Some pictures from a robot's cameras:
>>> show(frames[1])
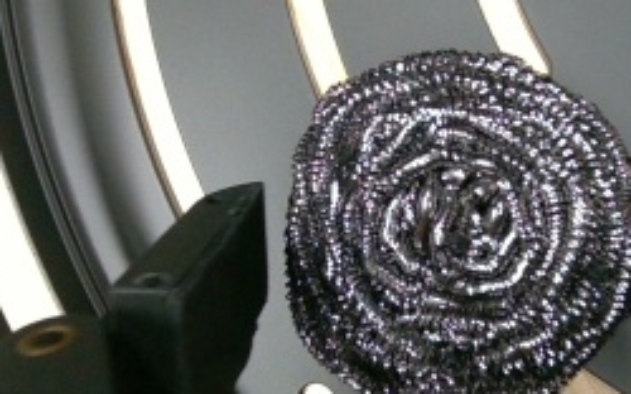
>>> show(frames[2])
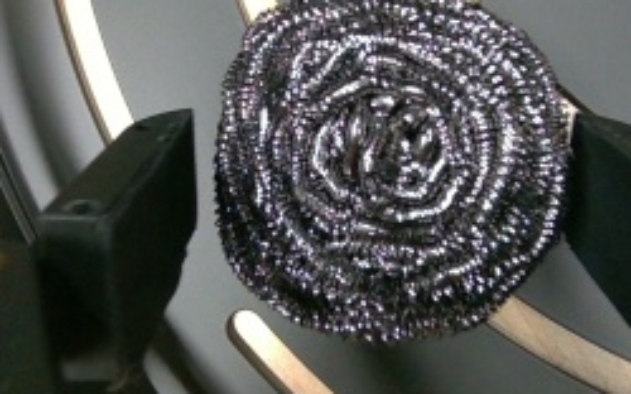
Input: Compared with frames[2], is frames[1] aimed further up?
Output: yes
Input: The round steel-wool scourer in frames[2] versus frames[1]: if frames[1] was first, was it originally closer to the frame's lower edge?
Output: yes
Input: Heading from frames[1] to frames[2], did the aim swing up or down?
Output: down
